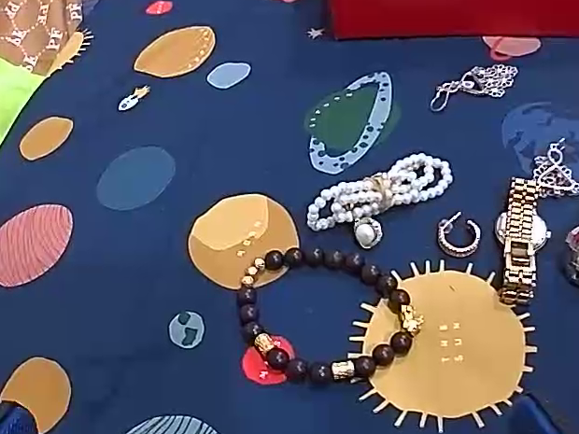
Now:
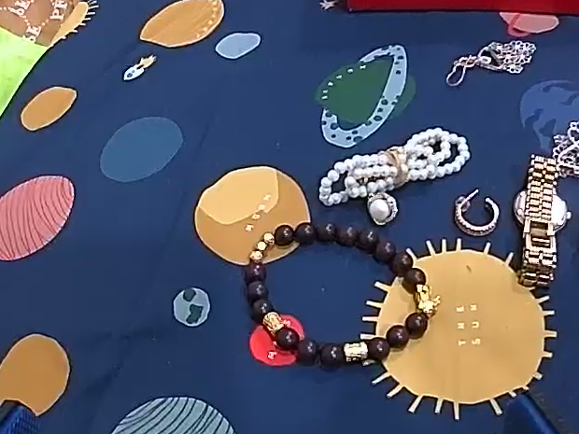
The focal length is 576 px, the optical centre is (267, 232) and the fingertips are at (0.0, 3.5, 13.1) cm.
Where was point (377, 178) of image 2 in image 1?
[363, 203]
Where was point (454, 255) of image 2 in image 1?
[437, 276]
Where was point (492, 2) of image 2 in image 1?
[475, 27]
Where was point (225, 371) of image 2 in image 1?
[219, 390]
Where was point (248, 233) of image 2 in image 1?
[240, 259]
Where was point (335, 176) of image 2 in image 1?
[322, 203]
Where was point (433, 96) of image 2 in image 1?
[417, 122]
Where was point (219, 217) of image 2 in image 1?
[212, 243]
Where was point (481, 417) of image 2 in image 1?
[463, 430]
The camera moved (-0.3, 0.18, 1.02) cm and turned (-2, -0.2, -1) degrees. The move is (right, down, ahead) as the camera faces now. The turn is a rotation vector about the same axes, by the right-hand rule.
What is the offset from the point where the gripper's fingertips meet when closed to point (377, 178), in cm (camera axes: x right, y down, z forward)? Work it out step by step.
Same point in image 1: (363, 203)
Lens distortion: too large to triangulate
Estimated depth ≈ 22.5 cm
Right of the camera = (x - centre x) × depth / focal length = (377 - 267) × 22.5 / 576 = 4.3 cm
Down from the camera = (y - centre y) × depth / focal length = (178 - 232) × 22.5 / 576 = -2.1 cm
Offset = (right, down, depth) - fingertips = (4.3, -2.1, 22.5) - (0.0, 3.5, 13.1) = (4.3, -5.6, 9.4) cm
Would the fingertips close on that exact spot? no
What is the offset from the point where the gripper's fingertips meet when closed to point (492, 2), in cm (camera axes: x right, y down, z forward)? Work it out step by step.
Same point in image 1: (475, 27)
Lens distortion: too large to triangulate
Estimated depth ≈ 28.3 cm
Right of the camera ≈ 12.4 cm
Down from the camera ≈ -12.7 cm
Offset = (right, down, depth) - fingertips = (12.4, -12.7, 28.3) - (0.0, 3.5, 13.1) = (12.4, -16.2, 15.2) cm
Would the fingertips close on that exact spot? no
